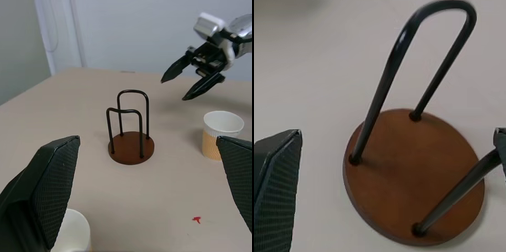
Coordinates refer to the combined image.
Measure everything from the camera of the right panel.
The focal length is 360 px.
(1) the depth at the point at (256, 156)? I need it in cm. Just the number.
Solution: 7.8
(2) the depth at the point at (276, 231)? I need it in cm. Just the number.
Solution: 7.6
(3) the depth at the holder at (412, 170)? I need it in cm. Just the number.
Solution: 25.6
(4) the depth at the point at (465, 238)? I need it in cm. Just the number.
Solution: 24.2
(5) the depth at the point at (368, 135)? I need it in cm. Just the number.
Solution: 22.2
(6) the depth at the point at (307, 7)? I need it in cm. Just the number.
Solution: 32.9
